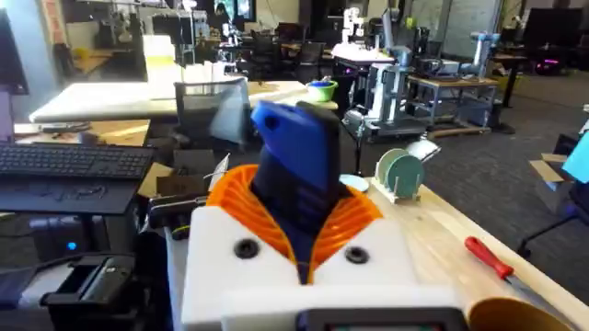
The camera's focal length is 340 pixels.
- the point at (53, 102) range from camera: 2.14 m.
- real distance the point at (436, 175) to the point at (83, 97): 3.05 m.
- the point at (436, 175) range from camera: 3.31 m.
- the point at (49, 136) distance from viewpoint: 1.65 m.
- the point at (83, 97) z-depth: 2.28 m.
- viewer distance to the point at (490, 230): 2.45 m.
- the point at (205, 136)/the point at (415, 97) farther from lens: The point at (415, 97).
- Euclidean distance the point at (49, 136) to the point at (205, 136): 0.78 m.
